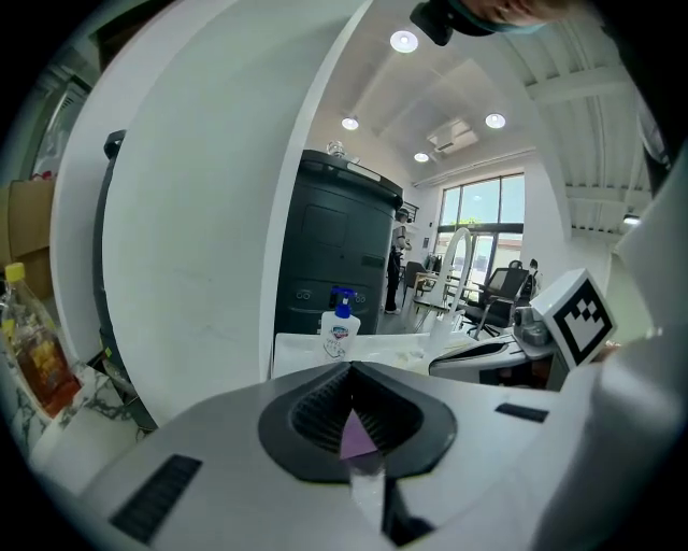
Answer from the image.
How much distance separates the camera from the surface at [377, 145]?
about 187.5 inches

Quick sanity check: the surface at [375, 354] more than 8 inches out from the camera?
yes

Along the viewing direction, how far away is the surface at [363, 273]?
about 25.1 inches

